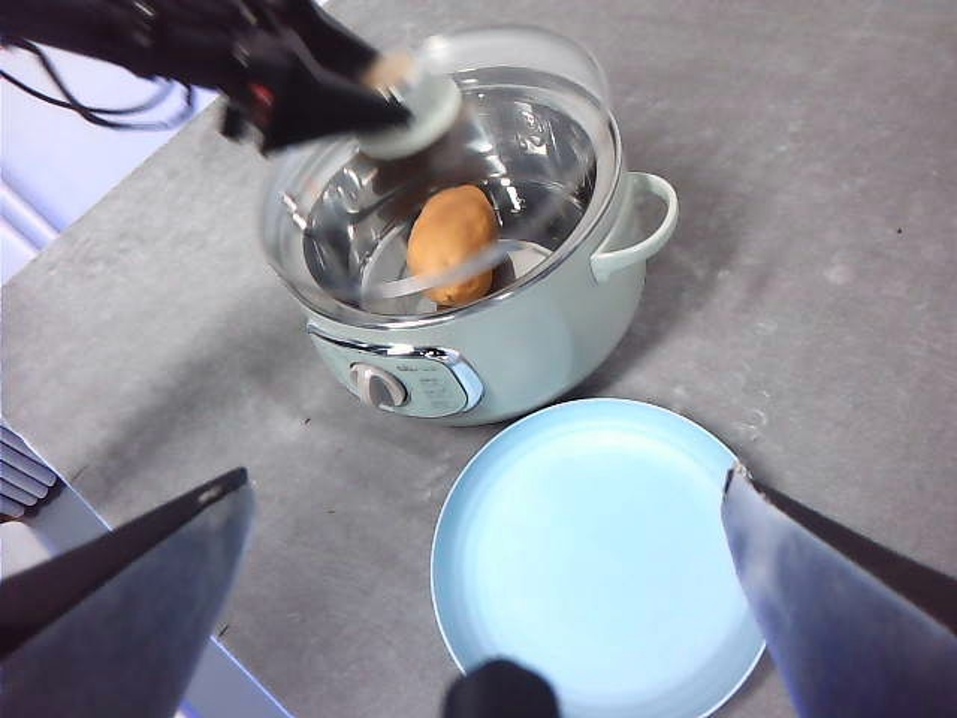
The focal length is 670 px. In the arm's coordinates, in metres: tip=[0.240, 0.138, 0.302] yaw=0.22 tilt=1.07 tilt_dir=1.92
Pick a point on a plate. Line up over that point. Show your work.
Plate: pixel (598, 554)
Where the gripper would land: below the picture
Error right in the picture: about 0.007 m
Error up in the picture: about 0.099 m
Picture right, in the arm's axes = (cos(yaw), sin(yaw)) = (cos(0.22), sin(0.22)) = (0.976, 0.218)
Picture up, in the arm's axes = (-sin(yaw), cos(yaw)) = (-0.218, 0.976)
Move = error right * picture right + error up * picture up = 0.007 * (0.976, 0.218) + 0.099 * (-0.218, 0.976) = (-0.015, 0.098) m
Target = tip + move = (0.240, 0.138) + (-0.015, 0.098) = (0.225, 0.236) m
Length of the move = sqrt((-0.015)^2 + 0.098^2) = 0.099 m
Lined up already (within 0.02 m)? 0.099 >= 0.02, so no
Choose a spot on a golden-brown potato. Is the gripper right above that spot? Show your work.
Golden-brown potato: pixel (452, 240)
Where the gripper would land: below the picture
Error right in the picture: about -0.066 m
Error up in the picture: about 0.286 m
Picture right, in the arm's axes = (cos(yaw), sin(yaw)) = (cos(0.22), sin(0.22)) = (0.976, 0.218)
Picture up, in the arm's axes = (-sin(yaw), cos(yaw)) = (-0.218, 0.976)
Move = error right * picture right + error up * picture up = -0.066 * (0.976, 0.218) + 0.286 * (-0.218, 0.976) = (-0.127, 0.265) m
Target = tip + move = (0.240, 0.138) + (-0.127, 0.265) = (0.113, 0.403) m
Length of the move = sqrt((-0.127)^2 + 0.265^2) = 0.294 m
Lined up (within 0.02 m)? 0.294 >= 0.02, so no
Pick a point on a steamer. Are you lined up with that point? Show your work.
Steamer: pixel (494, 322)
Where the gripper would land: below the picture
Error right in the picture: about -0.033 m
Error up in the picture: about 0.190 m
Picture right, in the arm's axes = (cos(yaw), sin(yaw)) = (cos(0.22), sin(0.22)) = (0.976, 0.218)
Picture up, in the arm's axes = (-sin(yaw), cos(yaw)) = (-0.218, 0.976)
Move = error right * picture right + error up * picture up = -0.033 * (0.976, 0.218) + 0.190 * (-0.218, 0.976) = (-0.074, 0.178) m
Target = tip + move = (0.240, 0.138) + (-0.074, 0.178) = (0.166, 0.316) m
Length of the move = sqrt((-0.074)^2 + 0.178^2) = 0.193 m
Lined up (within 0.02 m)? 0.193 >= 0.02, so no
